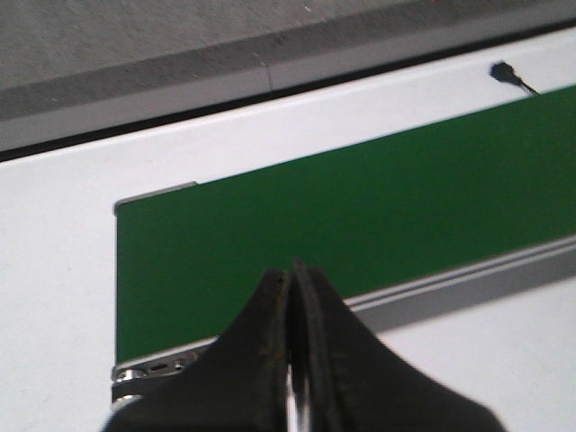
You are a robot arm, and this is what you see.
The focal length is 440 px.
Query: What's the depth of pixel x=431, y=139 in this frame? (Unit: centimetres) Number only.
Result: 41
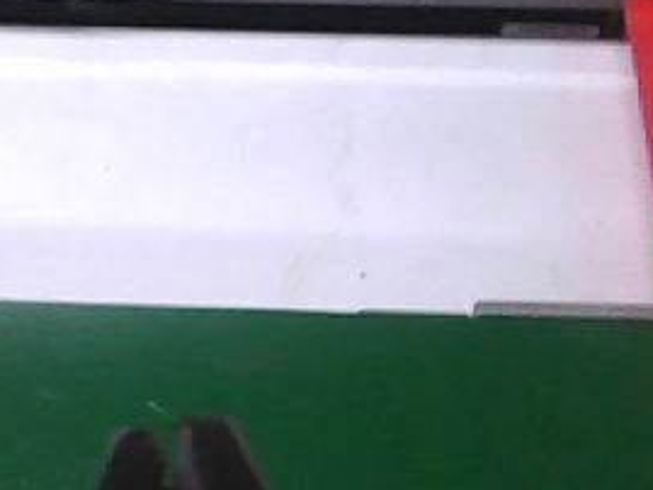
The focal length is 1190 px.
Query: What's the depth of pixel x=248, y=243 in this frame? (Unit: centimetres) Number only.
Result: 44
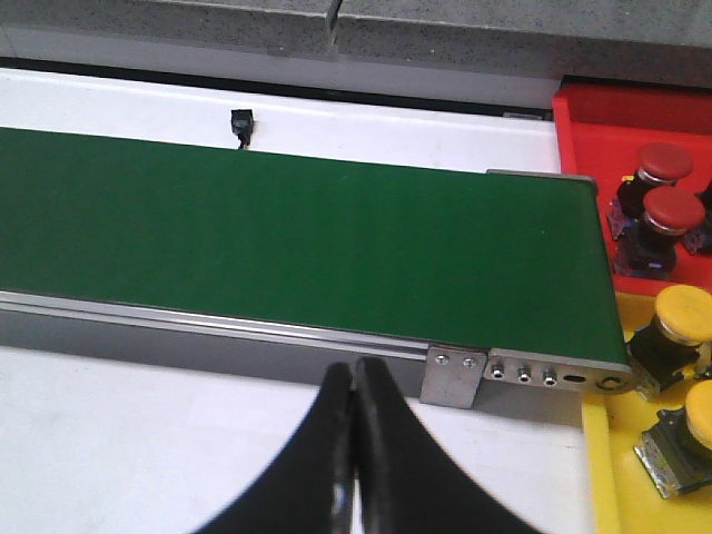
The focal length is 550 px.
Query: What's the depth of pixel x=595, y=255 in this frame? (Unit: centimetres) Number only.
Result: 35
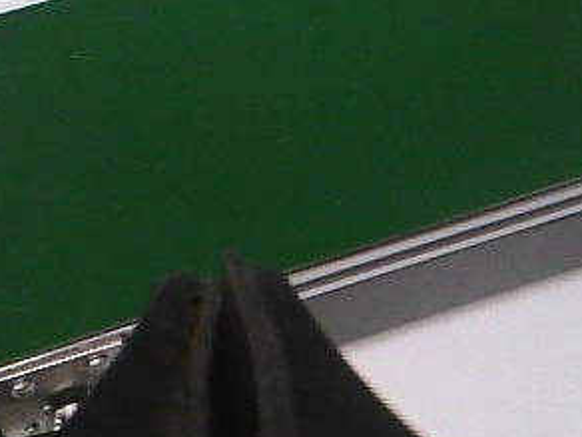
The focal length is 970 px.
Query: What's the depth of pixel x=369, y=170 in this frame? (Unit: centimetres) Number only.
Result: 34
